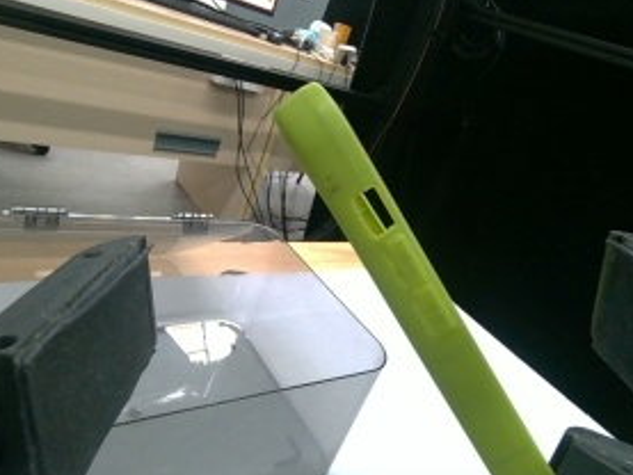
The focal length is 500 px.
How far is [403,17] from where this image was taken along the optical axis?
1425mm

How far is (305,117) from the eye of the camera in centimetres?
11.5

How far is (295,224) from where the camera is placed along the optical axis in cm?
218.2

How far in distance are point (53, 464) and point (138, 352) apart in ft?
0.08

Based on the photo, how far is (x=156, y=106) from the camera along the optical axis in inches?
57.40

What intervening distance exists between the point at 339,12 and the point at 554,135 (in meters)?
1.23

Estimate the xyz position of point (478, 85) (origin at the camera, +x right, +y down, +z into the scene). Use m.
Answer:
(0.508, -0.476, 1.530)

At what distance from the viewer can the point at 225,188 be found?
1.93 m

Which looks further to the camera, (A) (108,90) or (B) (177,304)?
(A) (108,90)

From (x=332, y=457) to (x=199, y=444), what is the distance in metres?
0.12

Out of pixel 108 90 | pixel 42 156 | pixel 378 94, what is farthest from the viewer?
pixel 42 156

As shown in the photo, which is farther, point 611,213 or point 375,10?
point 375,10

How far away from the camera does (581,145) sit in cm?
125.8

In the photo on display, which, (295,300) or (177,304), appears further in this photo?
(177,304)

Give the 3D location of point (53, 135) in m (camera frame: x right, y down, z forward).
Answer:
(-0.727, -0.282, 1.370)

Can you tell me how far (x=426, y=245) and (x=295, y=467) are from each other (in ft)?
4.85

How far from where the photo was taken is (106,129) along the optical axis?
56.30 inches

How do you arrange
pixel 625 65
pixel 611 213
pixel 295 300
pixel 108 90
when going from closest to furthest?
pixel 295 300, pixel 625 65, pixel 611 213, pixel 108 90

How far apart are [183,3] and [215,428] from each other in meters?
1.65

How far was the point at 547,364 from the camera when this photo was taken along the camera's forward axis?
1.35 meters

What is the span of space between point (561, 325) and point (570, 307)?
57 millimetres

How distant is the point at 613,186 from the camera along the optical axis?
1.20 metres

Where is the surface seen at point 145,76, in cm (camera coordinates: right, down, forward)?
(-48.2, -45.4, 138.8)
